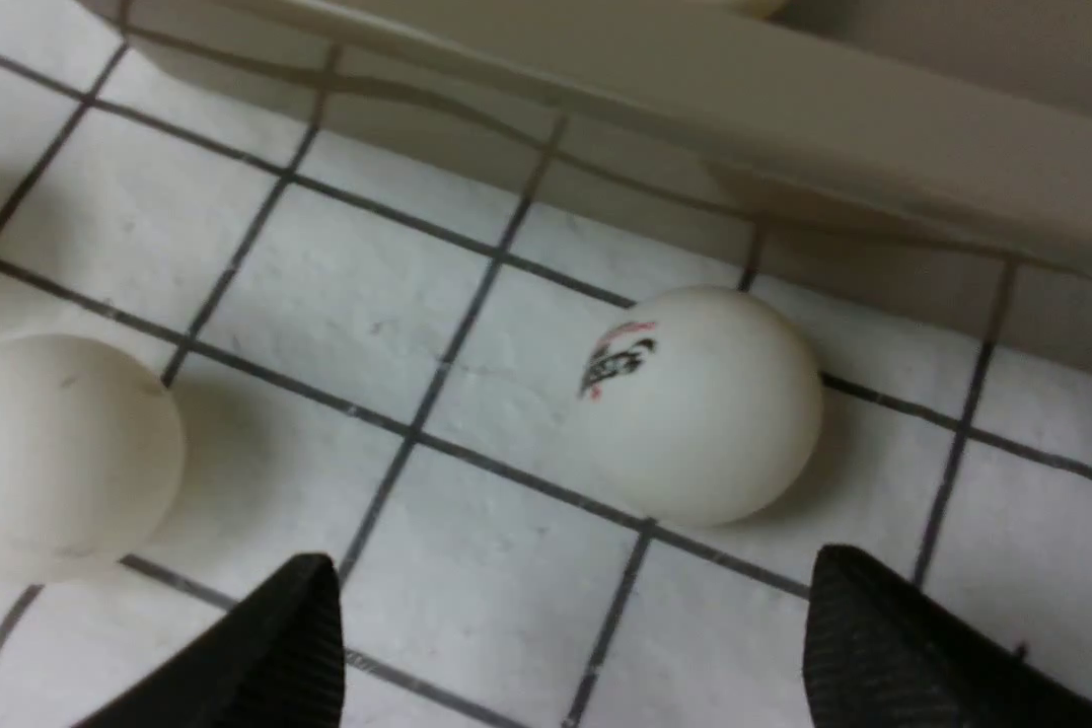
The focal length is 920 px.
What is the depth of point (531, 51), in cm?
9.4
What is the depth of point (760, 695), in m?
0.157
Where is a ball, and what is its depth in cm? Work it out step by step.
Pixel: (45, 440)
Opposite edges: (44, 336), (44, 581)
Apparent span = 581 - 336 = 245 px
Real span ≈ 3.8 cm
Depth = focal length × real span / apparent span = 920 × 3.8 / 245 = 14.3 cm
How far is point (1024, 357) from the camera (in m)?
0.176
